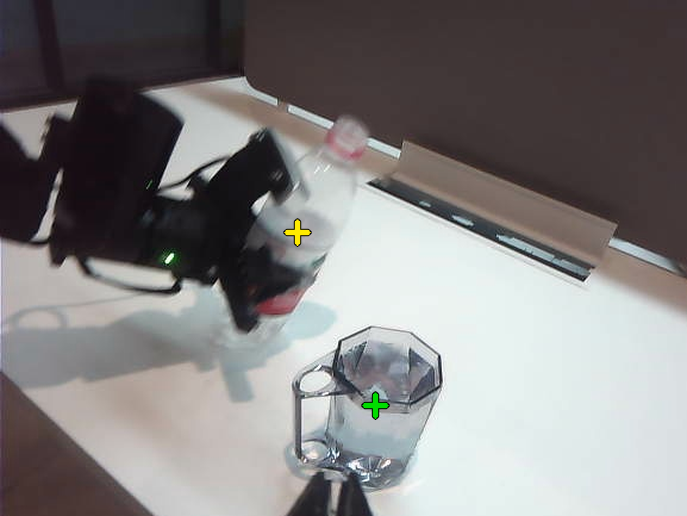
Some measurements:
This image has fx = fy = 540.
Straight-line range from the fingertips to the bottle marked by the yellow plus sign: 0.336 metres.
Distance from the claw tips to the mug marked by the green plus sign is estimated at 0.271 metres.
